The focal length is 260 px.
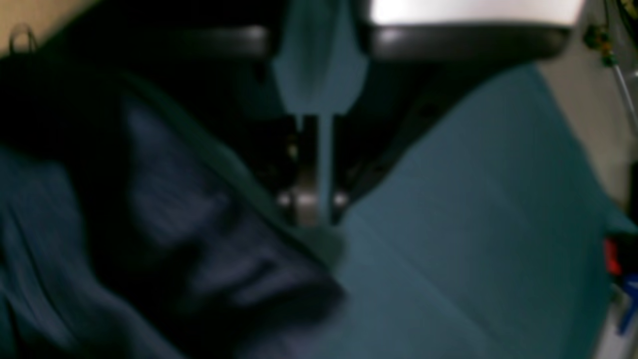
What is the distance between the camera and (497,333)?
281 millimetres

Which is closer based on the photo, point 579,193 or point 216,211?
point 216,211

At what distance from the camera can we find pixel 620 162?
50.7 cm

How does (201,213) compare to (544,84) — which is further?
(544,84)

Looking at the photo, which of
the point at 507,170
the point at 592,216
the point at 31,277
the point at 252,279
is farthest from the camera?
the point at 592,216

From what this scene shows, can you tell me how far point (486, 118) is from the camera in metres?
0.293

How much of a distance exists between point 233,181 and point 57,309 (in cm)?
9.0

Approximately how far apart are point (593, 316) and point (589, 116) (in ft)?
1.059

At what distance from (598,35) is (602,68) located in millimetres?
76

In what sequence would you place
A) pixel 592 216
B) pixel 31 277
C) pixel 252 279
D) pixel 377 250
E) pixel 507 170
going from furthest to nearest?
pixel 592 216
pixel 507 170
pixel 377 250
pixel 252 279
pixel 31 277

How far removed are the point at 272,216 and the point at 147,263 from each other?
67 millimetres

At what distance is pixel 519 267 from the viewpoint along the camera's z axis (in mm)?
307

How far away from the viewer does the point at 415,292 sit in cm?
23.1

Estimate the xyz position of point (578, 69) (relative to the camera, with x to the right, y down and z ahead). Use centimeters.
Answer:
(42.3, -17.8, 42.6)

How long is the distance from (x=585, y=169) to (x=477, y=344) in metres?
0.342

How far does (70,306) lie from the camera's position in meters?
0.107

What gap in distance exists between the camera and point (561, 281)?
351mm

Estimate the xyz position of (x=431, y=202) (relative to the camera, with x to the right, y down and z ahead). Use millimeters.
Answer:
(109, 23, 247)

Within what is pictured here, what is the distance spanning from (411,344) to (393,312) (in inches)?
1.37

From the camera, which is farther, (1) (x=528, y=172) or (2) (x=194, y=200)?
(1) (x=528, y=172)

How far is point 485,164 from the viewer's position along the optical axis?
0.946 ft

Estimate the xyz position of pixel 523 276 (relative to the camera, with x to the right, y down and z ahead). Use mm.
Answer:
(236, 114, 309)

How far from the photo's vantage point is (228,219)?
14.0 cm
